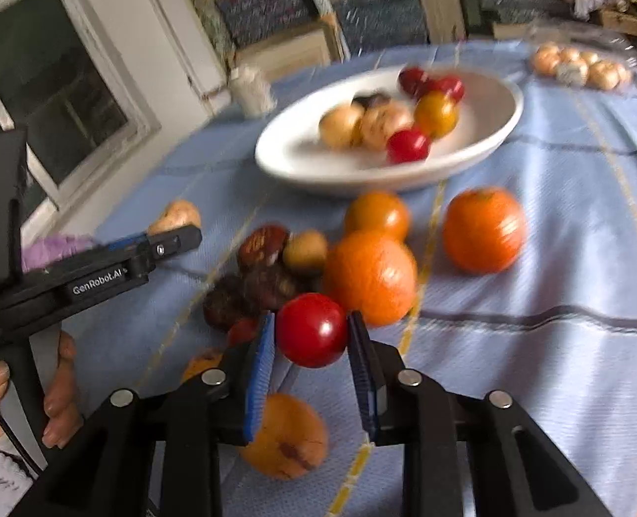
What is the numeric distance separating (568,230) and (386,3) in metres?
1.313

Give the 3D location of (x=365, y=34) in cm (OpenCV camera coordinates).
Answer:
(21.6, -98.8, 107.0)

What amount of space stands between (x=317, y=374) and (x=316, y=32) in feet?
4.530

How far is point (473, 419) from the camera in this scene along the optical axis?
65 mm

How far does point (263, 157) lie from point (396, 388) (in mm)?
227

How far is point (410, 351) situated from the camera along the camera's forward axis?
13.8 cm

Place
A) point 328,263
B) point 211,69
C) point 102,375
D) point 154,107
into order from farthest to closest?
point 211,69
point 154,107
point 102,375
point 328,263

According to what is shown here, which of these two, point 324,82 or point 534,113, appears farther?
point 324,82

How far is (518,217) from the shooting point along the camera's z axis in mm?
127

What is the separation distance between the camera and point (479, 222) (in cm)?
12.9

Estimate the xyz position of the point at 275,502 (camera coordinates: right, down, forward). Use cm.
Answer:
(-1.9, 11.2, 10.5)

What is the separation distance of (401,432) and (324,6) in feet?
4.936

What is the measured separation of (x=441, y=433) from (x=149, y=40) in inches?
65.40

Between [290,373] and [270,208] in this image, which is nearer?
[290,373]

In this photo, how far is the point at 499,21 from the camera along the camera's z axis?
2.447 ft

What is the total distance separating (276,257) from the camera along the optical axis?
191 mm

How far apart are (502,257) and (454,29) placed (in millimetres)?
1310

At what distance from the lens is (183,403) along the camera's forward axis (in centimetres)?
6.5

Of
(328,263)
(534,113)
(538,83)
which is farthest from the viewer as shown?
(538,83)

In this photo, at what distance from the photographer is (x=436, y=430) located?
5.7cm

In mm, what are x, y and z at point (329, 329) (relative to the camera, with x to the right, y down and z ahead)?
(4, 26, 112)

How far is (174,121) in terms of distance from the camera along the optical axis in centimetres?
125.3

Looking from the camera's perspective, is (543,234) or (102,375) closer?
(543,234)
